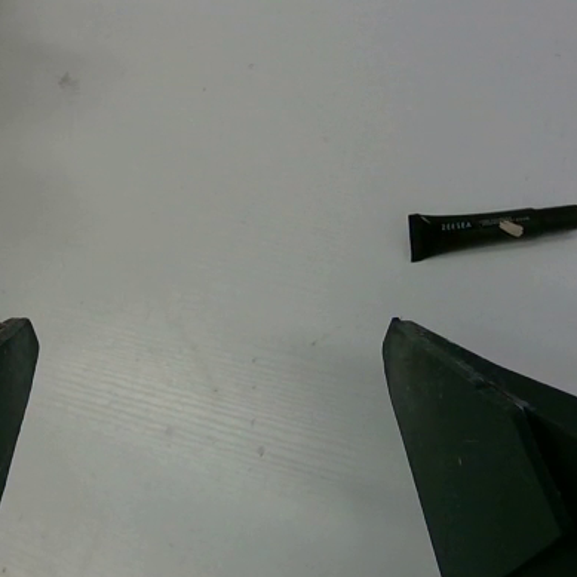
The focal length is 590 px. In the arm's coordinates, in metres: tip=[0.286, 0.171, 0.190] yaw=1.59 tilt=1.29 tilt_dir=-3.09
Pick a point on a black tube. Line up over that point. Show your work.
Black tube: at (493, 230)
Where the gripper would land: (256, 432)
Offset right in the picture ≈ 0.142 m
Offset up in the picture ≈ 0.107 m
Picture right, in the arm's axes = (cos(yaw), sin(yaw)) = (cos(1.59), sin(1.59)) = (-0.019, 1.000)
Picture up, in the arm's axes = (-sin(yaw), cos(yaw)) = (-1.000, -0.019)
Move = offset right * picture right + offset up * picture up = 0.142 * (-0.019, 1.000) + 0.107 * (-1.000, -0.019) = (-0.110, 0.140) m
Target = tip + move = (0.286, 0.171) + (-0.110, 0.140) = (0.176, 0.311) m
Distance to move = sqrt((-0.110)^2 + 0.140^2) = 0.178 m
Lined up before the move (within 0.02 m)? 0.178 >= 0.02, so no
